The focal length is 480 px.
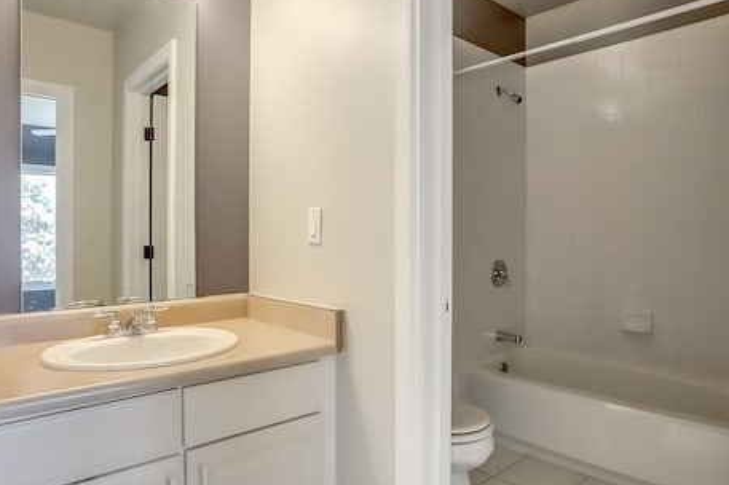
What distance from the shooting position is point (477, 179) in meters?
2.78

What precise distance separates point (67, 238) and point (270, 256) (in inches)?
25.7

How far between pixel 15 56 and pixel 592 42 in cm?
289

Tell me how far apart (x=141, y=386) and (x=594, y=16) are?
10.1 feet

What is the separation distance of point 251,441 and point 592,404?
164cm

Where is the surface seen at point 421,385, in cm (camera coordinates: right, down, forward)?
(15, 38, 127)

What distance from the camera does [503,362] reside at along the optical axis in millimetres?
2832

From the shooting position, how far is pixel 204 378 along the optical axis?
122cm

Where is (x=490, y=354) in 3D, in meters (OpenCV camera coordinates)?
(0.75, 0.67, 2.83)

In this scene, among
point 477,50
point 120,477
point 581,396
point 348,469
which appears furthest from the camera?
point 477,50

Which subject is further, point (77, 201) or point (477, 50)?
point (477, 50)

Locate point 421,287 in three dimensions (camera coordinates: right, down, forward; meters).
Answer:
(0.15, 0.12, 1.25)

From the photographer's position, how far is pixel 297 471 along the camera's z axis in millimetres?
1406

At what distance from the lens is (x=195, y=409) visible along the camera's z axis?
1.21 metres

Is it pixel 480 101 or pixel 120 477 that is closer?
pixel 120 477

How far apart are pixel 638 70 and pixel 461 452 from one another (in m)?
2.30

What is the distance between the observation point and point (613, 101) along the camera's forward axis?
9.08 ft

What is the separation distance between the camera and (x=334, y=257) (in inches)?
59.6

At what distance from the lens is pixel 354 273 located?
4.75 ft

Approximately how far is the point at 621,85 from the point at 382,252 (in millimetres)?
2206

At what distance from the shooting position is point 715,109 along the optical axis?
2.42 meters

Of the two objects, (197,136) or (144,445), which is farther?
(197,136)

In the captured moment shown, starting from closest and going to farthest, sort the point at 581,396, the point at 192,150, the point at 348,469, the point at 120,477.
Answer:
1. the point at 120,477
2. the point at 348,469
3. the point at 192,150
4. the point at 581,396
